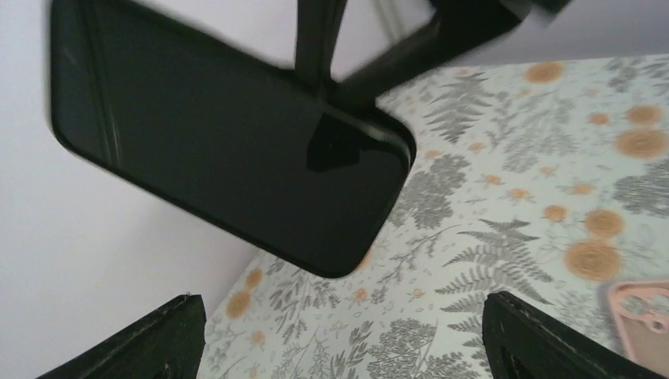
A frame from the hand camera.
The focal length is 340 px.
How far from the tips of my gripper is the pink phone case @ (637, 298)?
about 0.299 m

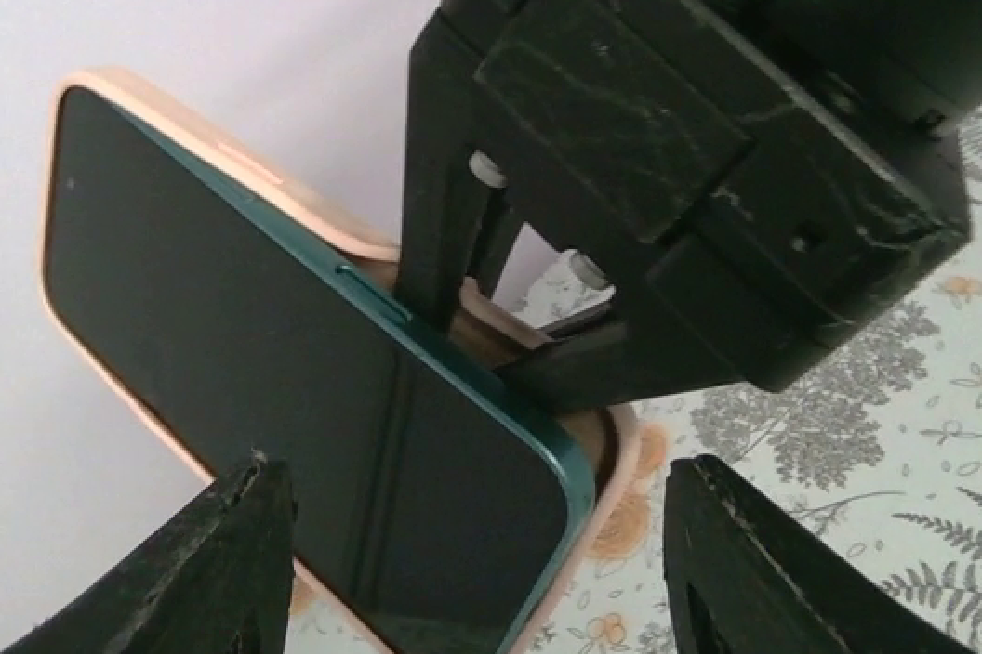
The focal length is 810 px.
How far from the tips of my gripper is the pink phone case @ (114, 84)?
about 0.125 m

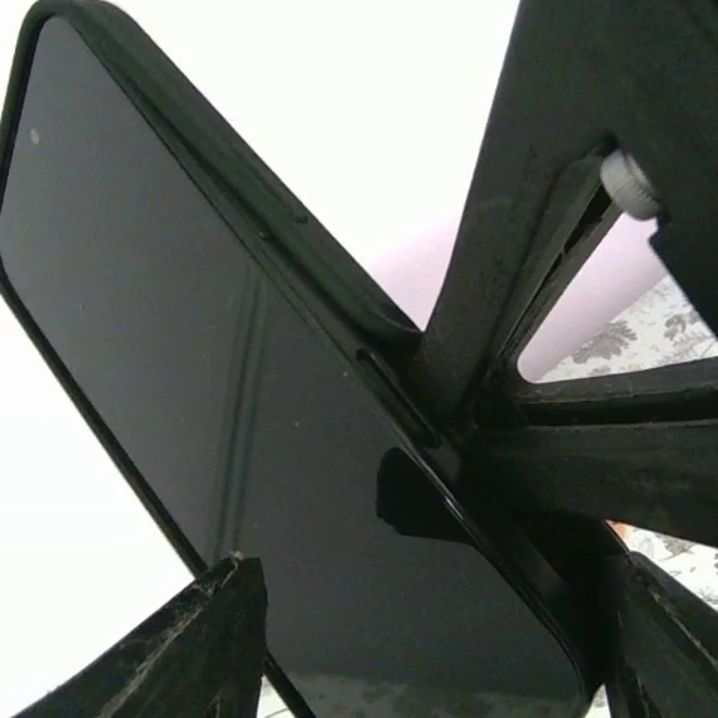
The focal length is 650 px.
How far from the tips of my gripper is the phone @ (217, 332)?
about 0.056 m

